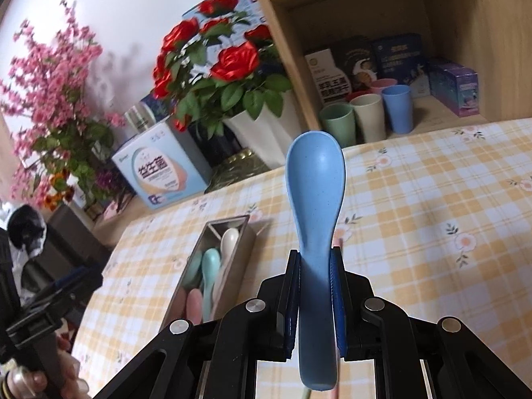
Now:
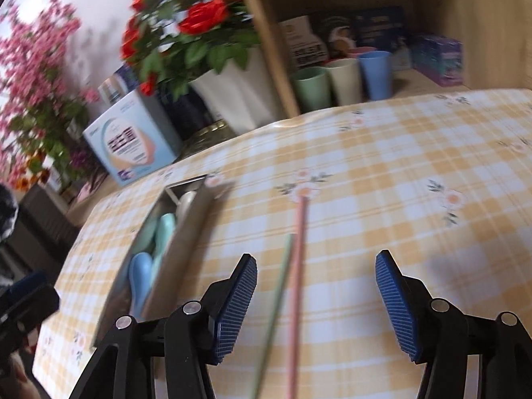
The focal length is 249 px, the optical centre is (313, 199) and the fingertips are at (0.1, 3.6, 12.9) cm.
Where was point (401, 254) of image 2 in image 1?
[420, 292]
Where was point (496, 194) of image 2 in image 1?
[503, 235]
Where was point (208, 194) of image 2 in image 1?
[250, 231]
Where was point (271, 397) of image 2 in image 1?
out of view
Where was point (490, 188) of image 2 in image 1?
[499, 230]
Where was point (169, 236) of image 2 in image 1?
[216, 272]
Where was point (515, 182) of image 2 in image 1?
[521, 222]
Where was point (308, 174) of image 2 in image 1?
[340, 215]
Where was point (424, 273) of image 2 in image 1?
[438, 308]
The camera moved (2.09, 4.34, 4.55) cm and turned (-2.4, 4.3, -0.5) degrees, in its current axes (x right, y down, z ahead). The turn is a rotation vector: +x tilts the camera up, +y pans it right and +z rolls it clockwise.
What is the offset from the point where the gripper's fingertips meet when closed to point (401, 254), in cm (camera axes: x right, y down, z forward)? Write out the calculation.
In image 1: (420, 292)
Lens distortion: too large to triangulate
Depth ≈ 21.0 cm
Right of the camera ≈ 7.9 cm
Down from the camera ≈ 4.9 cm
Offset = (right, down, depth) − fingertips = (7.9, 4.9, 21.0) − (0.1, 3.6, 12.9) = (7.8, 1.3, 8.1) cm
Would the fingertips close on that exact spot? no
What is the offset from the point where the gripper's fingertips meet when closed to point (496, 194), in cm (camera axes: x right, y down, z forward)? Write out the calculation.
In image 1: (503, 235)
Lens distortion: too large to triangulate
Depth ≈ 22.0 cm
Right of the camera ≈ 20.2 cm
Down from the camera ≈ -0.6 cm
Offset = (right, down, depth) − fingertips = (20.2, -0.6, 22.0) − (0.1, 3.6, 12.9) = (20.1, -4.2, 9.1) cm
Would the fingertips close on that exact spot? no
